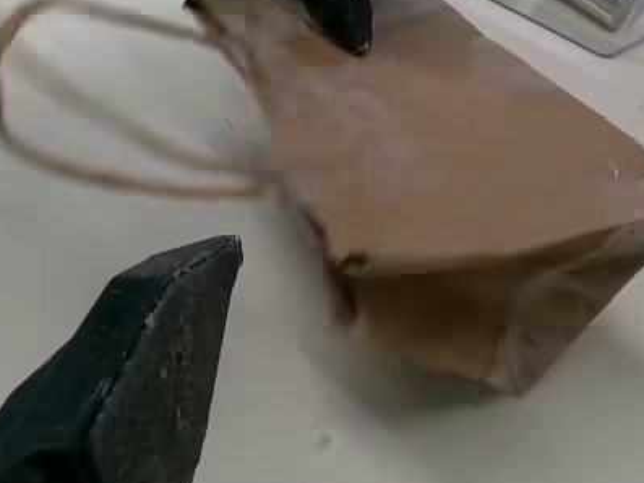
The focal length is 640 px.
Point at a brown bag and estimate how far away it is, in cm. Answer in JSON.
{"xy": [463, 132], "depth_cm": 24.6}
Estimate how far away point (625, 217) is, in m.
0.21
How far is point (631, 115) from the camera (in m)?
0.49
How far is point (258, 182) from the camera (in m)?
0.33
